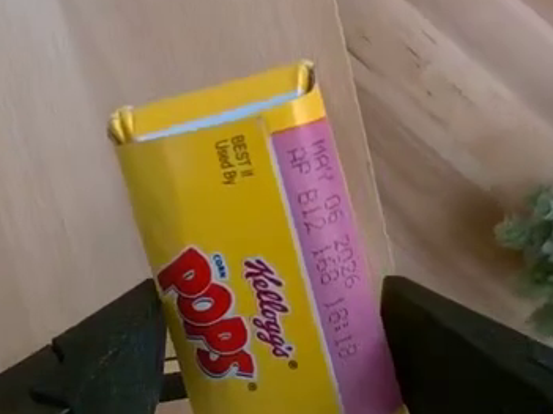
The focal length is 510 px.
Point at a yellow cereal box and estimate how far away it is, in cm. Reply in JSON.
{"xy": [227, 153], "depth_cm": 8.2}
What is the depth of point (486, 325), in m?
0.081
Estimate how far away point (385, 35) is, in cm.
33.4
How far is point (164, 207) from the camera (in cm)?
8.6
